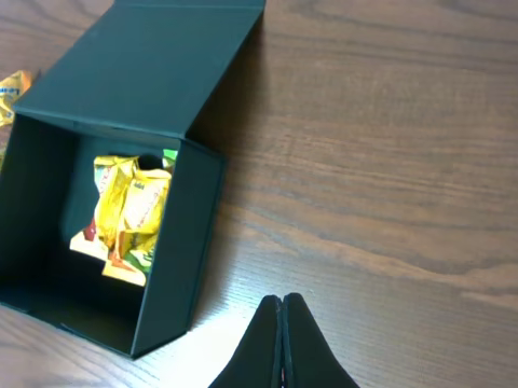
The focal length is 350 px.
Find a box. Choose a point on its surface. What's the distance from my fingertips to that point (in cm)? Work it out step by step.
Where the fingertips would meet: pixel (276, 320), depth: about 9.5 cm
Box: pixel (113, 104), depth: about 31.9 cm
Forward = object depth - fingertip depth = 31.9 - 9.5 = 22.4 cm
Right of the fingertips: about -14.9 cm
Down from the fingertips: about -11.6 cm
Distance = sqrt(forward^2 + right^2 + down^2) = sqrt(22.4^2 + (-14.9)^2 + (-11.6)^2) = 29.3 cm
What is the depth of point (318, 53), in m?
0.346
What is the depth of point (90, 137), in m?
0.410
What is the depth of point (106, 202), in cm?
35.3
